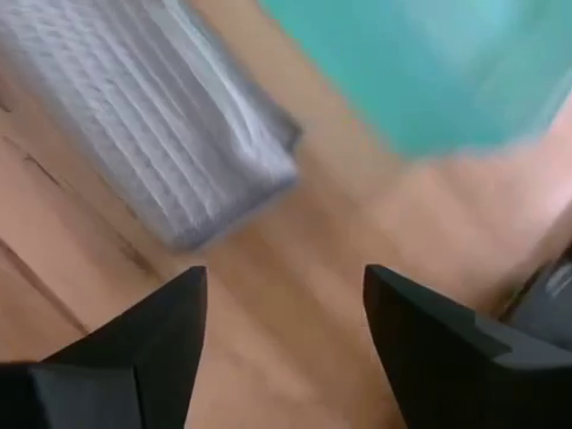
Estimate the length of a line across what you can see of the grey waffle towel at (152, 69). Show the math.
Physical size ≈ 8.5 cm
Edges: (74, 136), (204, 26)
Apparent size = sqrt((204 - 74)^2 + (136 - 26)^2) = 170 px
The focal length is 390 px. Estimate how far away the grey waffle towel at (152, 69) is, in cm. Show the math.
Distance from the camera = focal length * physical size / apparent size = 390 * 8.5 / 170 = 19.5 cm
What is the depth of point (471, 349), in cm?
6.2
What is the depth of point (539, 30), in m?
0.254
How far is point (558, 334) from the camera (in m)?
0.194
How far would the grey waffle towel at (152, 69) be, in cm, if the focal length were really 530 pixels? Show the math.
Distance from the camera = focal length * physical size / apparent size = 530 * 8.5 / 170 = 26.5 cm
